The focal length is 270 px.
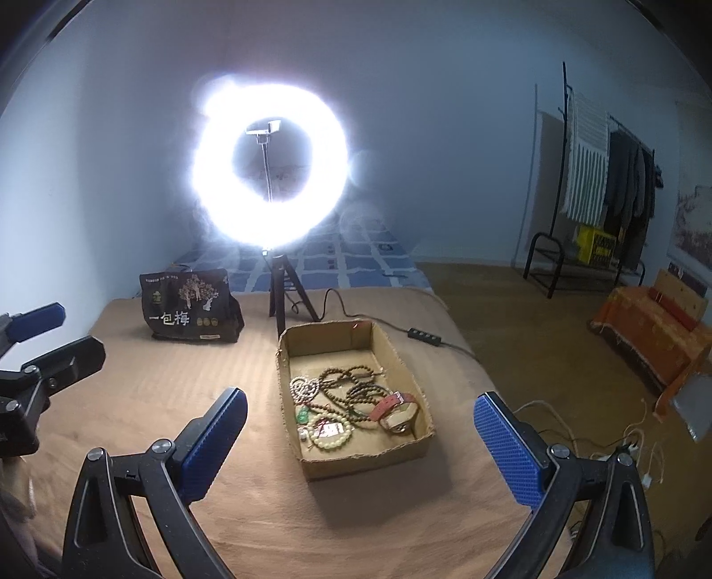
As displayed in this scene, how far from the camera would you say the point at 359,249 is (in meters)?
1.112

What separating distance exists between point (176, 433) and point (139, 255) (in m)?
0.780

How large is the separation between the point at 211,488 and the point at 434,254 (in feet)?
6.349

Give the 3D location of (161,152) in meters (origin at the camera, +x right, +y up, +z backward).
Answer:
(-0.806, 0.642, -0.767)

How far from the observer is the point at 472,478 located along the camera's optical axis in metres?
0.290

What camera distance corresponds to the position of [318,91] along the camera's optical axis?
4.162 ft

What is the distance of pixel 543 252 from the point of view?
158.6 centimetres

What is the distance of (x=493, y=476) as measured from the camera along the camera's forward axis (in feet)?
0.944

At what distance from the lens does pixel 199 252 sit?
107.6cm

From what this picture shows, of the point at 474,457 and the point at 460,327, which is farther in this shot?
the point at 460,327

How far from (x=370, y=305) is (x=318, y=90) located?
1480 mm

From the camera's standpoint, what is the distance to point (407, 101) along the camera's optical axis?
1.342 m

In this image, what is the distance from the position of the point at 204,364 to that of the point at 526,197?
2.260 m

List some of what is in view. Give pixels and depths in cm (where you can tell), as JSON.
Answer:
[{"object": "cream bead bracelet", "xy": [332, 434]}, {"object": "lit ring light", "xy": [267, 169]}, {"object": "open cardboard box", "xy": [365, 461], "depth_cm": 27.8}, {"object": "red-strap watch", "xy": [396, 408], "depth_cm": 35.7}, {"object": "green pendant", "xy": [303, 417], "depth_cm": 37.1}, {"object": "controller", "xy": [425, 336], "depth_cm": 54.7}]

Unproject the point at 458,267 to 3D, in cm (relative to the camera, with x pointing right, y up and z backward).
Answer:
(73.0, 30.4, -188.9)

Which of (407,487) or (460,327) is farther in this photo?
(460,327)

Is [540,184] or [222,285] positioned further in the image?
[540,184]

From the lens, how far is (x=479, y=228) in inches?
72.42
